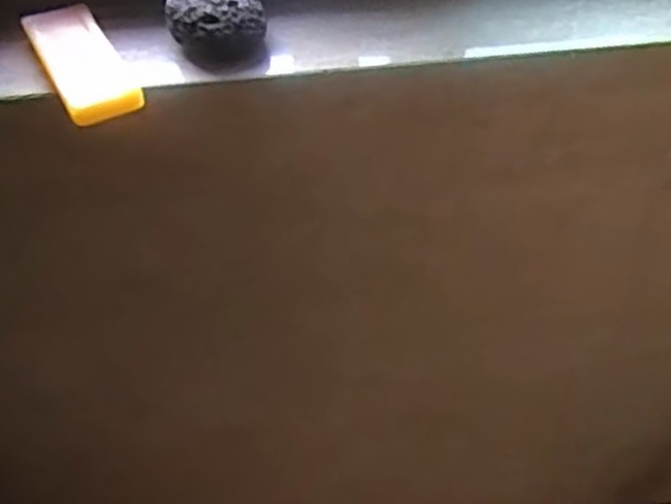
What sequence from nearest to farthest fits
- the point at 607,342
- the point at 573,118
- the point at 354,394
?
the point at 573,118
the point at 607,342
the point at 354,394

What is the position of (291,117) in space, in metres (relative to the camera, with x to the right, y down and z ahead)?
(-0.035, -0.109, 0.606)

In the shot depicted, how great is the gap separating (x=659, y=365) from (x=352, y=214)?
50.4cm

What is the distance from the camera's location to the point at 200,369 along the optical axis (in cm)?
102.7

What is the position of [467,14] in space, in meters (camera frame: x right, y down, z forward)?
(0.109, -0.196, 0.615)

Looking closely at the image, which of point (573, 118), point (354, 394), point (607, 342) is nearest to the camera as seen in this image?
point (573, 118)

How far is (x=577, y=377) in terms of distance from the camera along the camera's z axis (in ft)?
3.322

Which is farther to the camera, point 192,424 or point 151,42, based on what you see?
point 192,424

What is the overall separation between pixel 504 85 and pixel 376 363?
0.504 m

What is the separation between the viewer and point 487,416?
1098mm

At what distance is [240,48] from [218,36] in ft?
0.061

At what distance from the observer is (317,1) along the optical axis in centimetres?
62.7

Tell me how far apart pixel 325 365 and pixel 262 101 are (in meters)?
0.515

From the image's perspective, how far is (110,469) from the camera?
1.049m

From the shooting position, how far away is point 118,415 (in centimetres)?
101.8

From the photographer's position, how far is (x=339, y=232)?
2.484 feet

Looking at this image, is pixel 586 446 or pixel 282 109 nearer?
pixel 282 109

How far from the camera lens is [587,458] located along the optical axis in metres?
1.131

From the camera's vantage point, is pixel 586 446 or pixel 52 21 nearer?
pixel 52 21

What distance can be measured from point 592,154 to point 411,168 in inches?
6.36

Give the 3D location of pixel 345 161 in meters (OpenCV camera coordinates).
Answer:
(0.009, -0.080, 0.664)

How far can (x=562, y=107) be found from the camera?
0.621 meters

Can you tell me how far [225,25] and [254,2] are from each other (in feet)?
0.119
